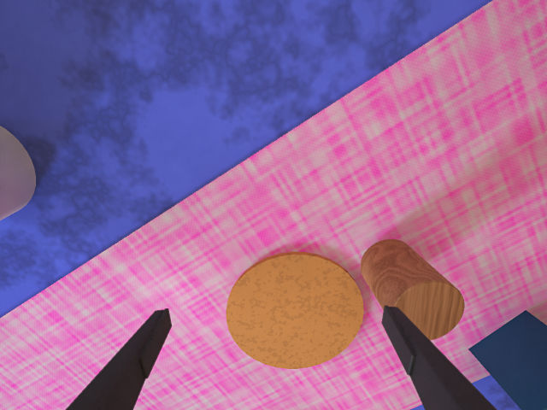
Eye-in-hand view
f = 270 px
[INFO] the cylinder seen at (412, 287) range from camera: 0.13 meters
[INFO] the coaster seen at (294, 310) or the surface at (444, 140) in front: the surface at (444, 140)
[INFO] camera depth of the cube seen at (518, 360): 0.17 meters
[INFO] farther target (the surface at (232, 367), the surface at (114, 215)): the surface at (232, 367)
